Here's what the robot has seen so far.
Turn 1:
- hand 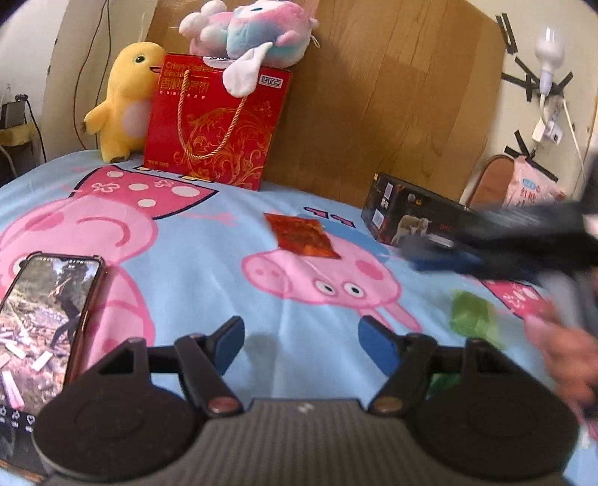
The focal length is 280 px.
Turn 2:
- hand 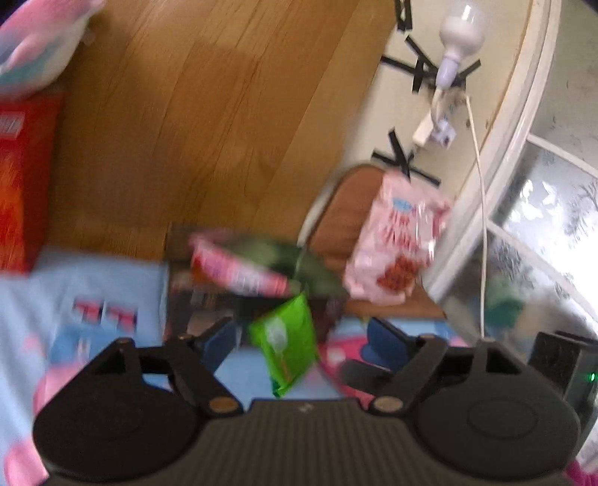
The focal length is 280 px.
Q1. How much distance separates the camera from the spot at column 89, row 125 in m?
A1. The distance between the camera and the spot at column 89, row 125 comes out to 0.234 m.

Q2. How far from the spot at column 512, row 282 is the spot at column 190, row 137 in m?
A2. The estimated distance from the spot at column 512, row 282 to the spot at column 190, row 137 is 0.716 m.

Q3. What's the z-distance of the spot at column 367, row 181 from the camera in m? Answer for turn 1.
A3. Measured from the camera, the spot at column 367, row 181 is 0.517 m away.

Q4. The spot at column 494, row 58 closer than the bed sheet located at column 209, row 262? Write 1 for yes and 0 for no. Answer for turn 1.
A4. 0

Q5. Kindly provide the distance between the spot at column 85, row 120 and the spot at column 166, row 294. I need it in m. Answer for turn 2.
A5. Taking depth into account, the spot at column 85, row 120 and the spot at column 166, row 294 are 0.249 m apart.

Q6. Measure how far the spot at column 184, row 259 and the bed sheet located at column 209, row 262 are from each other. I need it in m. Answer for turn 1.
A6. Between the spot at column 184, row 259 and the bed sheet located at column 209, row 262, the distance is 0.020 m.

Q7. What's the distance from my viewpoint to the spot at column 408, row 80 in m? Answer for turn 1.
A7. The z-distance from the camera to the spot at column 408, row 80 is 0.411 m.

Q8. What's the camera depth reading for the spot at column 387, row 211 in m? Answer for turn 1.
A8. By my estimate, the spot at column 387, row 211 is 0.352 m from the camera.

